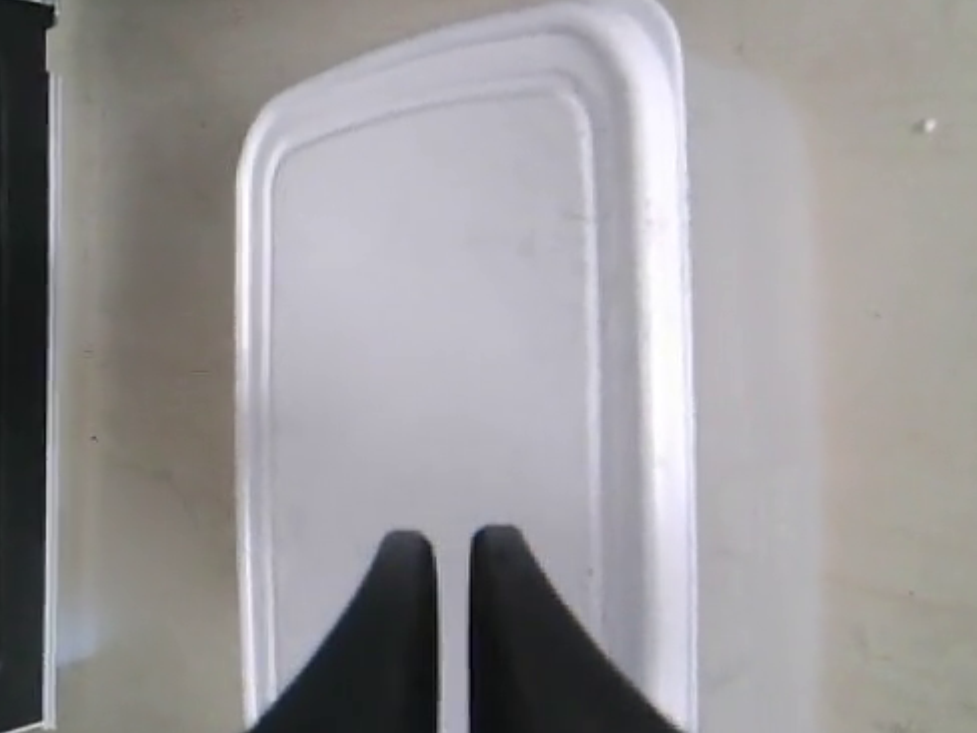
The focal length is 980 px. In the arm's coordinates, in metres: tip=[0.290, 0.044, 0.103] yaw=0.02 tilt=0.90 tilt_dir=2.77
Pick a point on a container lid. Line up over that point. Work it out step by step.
Container lid: pixel (427, 299)
Going straight down, the gripper lands at: (882, 485)
Gap right in the picture ≈ -0.069 m
Gap up in the picture ≈ 0.035 m
Picture right, in the arm's axes = (cos(yaw), sin(yaw)) = (cos(0.02), sin(0.02)) = (1.000, 0.020)
Picture up, in the arm's axes = (-sin(yaw), cos(yaw)) = (-0.020, 1.000)
Move = gap right × picture right + gap up × picture up = -0.069 × (1.000, 0.020) + 0.035 × (-0.020, 1.000) = (-0.070, 0.034) m
Goal = tip + move = (0.290, 0.044) + (-0.070, 0.034) = (0.220, 0.078) m
Length of the move = √((-0.070)² + 0.034²) = 0.078 m
Lined up to begin with (within 0.02 m)? 0.078 ≥ 0.02, so no
